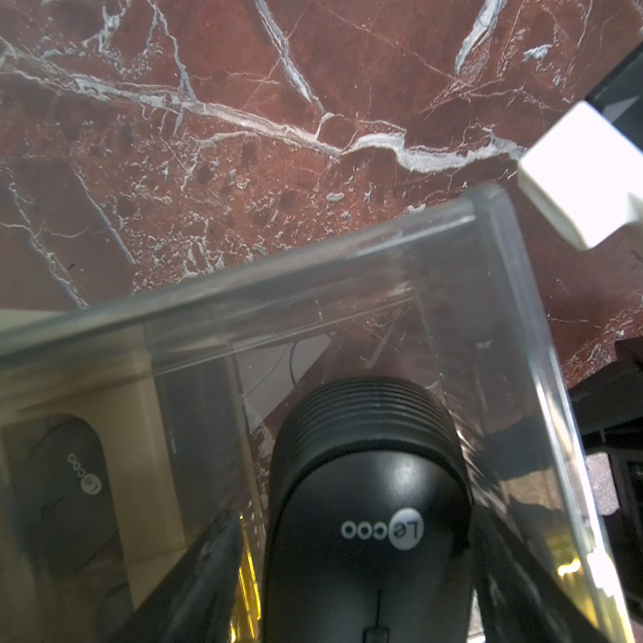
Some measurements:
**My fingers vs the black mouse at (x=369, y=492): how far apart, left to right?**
It's 0.4 cm right.

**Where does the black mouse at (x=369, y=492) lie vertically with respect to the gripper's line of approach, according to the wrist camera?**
Go 1.6 cm up.

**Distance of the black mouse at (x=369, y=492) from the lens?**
That's 8.5 cm.

